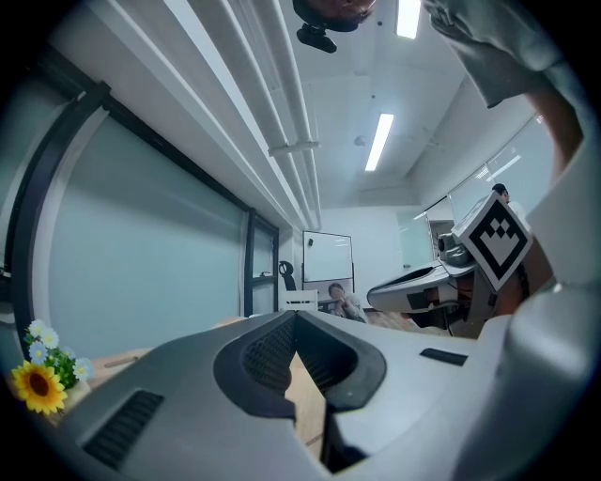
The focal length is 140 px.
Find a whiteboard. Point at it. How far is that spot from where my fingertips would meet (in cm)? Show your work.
Where the fingertips would meet: pixel (308, 306), depth ≈ 11.0 cm
Whiteboard: pixel (329, 257), depth ≈ 261.9 cm
Ahead = object depth - fingertip depth = 261.9 - 11.0 = 250.9 cm
Right of the fingertips ≈ 57.0 cm
Down from the fingertips ≈ 25.2 cm
Straight-line distance = √(ahead² + right² + down²) = √(250.9² + 57.0² + 25.2²) = 258.5 cm
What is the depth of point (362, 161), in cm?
257.2
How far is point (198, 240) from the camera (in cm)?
96.3
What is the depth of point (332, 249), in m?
2.695
